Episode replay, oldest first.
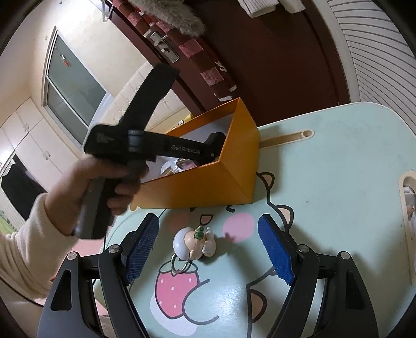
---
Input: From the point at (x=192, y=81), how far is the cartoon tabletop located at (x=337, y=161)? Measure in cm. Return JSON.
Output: {"estimate_cm": 72.6}
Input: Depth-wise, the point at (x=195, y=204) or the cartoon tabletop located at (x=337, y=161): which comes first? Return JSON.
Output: {"estimate": "cartoon tabletop located at (x=337, y=161)"}
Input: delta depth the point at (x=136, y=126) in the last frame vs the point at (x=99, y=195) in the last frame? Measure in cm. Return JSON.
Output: {"estimate_cm": 4.7}
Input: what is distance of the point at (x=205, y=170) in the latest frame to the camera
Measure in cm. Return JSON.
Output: {"estimate_cm": 14.1}
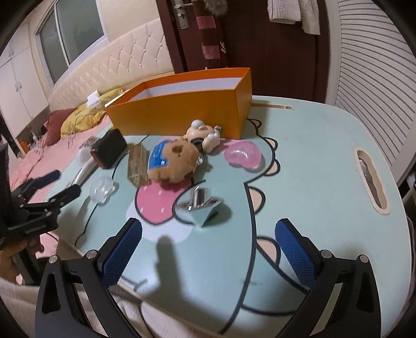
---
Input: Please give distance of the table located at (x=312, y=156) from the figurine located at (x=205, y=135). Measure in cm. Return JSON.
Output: {"estimate_cm": 12.9}
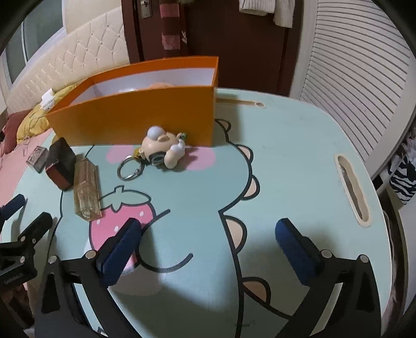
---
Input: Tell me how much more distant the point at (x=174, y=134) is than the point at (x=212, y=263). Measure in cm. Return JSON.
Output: {"estimate_cm": 5.4}
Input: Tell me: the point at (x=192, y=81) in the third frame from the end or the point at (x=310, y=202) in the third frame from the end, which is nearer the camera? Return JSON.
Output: {"estimate": "point at (x=310, y=202) in the third frame from the end"}
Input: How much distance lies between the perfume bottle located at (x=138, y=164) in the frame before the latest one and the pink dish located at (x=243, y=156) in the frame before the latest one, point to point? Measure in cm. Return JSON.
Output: {"estimate_cm": 12.0}
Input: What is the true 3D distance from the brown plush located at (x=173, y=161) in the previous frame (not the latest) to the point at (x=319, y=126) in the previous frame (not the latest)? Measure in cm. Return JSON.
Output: {"estimate_cm": 21.9}
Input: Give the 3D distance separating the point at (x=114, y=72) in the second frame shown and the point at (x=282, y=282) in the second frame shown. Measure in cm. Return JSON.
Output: {"estimate_cm": 120.3}
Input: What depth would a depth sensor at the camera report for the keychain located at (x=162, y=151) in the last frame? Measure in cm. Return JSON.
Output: {"estimate_cm": 13.3}
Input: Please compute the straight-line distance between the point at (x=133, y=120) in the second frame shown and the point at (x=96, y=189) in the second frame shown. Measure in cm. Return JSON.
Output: {"estimate_cm": 12.4}
